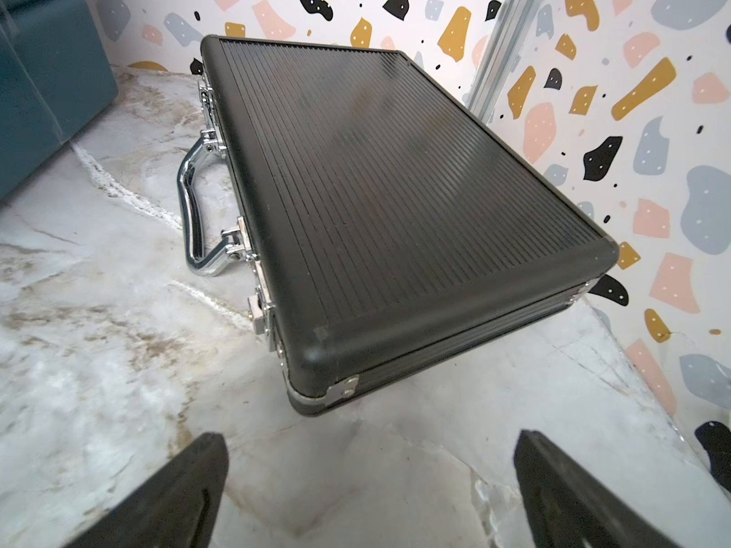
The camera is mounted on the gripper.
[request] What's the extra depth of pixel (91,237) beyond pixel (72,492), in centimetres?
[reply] 7.2 centimeters
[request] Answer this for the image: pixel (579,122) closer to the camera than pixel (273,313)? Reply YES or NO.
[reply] NO
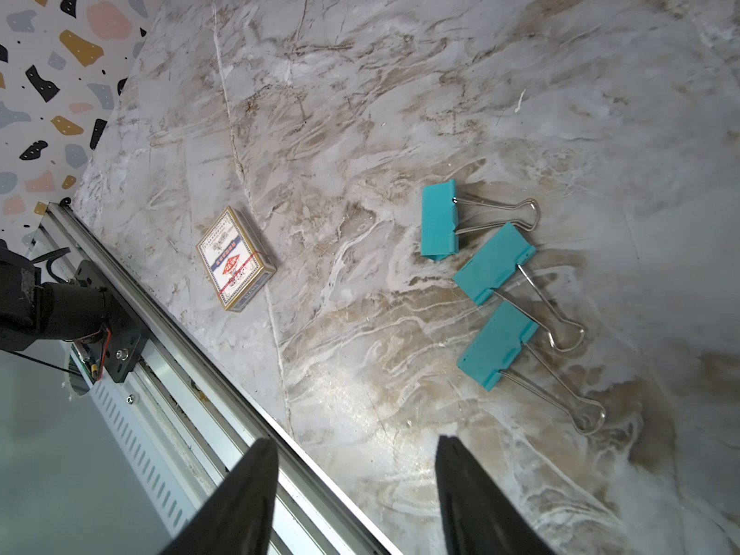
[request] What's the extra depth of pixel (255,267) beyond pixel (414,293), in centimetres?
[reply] 4.6 centimeters
